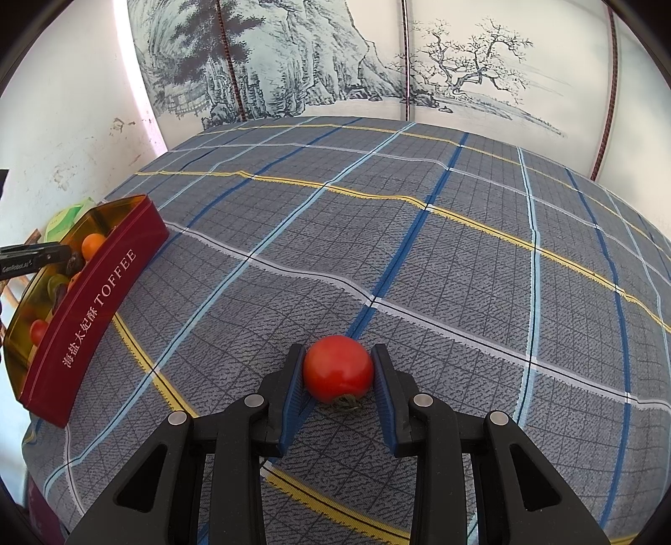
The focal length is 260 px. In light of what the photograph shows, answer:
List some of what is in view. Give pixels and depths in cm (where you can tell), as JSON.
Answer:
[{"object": "tin", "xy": [101, 310]}, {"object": "painted screen", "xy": [336, 59]}, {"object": "red tomato", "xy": [338, 368], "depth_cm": 10.0}]

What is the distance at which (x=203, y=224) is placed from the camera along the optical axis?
0.228 meters

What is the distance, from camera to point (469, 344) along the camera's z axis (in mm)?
127

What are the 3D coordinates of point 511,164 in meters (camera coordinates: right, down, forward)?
(0.256, -0.176, 0.284)

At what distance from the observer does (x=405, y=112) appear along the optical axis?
50.7cm

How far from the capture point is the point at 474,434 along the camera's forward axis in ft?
0.204

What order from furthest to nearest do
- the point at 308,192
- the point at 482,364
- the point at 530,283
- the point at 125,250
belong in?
1. the point at 308,192
2. the point at 125,250
3. the point at 530,283
4. the point at 482,364

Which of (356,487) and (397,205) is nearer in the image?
(356,487)

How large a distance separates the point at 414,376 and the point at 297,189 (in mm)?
208

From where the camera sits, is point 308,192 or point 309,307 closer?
point 309,307

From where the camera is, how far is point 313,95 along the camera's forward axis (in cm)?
54.4

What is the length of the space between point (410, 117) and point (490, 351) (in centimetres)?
59.5

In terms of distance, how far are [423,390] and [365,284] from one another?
0.243 ft

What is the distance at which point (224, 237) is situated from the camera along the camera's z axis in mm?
210

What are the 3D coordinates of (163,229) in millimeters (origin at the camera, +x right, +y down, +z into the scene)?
(-177, -55, 218)

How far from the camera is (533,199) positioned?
0.221 metres

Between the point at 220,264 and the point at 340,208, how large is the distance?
11.2cm

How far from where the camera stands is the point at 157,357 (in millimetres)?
136
